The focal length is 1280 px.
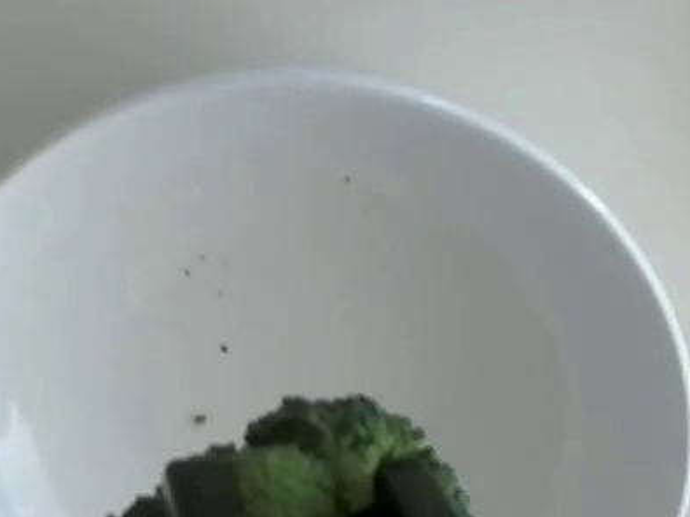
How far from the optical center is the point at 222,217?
0.325 meters

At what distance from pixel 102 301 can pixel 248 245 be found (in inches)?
1.60

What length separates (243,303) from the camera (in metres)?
0.334

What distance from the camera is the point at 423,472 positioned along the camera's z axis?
16.7cm

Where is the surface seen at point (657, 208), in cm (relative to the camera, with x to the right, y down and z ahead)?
(7.3, -1.1, 33.7)

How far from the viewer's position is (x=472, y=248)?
0.321 metres

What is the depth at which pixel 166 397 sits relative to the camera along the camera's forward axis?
0.341 m

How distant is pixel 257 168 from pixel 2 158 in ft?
0.214

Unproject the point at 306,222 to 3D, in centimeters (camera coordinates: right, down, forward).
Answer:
(-1.0, -0.9, 32.7)

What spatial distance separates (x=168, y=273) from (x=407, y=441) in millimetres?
164

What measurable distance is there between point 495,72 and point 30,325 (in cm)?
12.8

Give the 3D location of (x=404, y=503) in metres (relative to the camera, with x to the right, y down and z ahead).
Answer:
(0.007, 0.029, 0.156)

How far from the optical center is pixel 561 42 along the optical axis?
32.3 cm

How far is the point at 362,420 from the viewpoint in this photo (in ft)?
0.584

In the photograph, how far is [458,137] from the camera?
0.916 ft

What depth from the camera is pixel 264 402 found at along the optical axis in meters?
0.343

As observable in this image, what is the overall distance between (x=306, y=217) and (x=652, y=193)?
0.082 metres
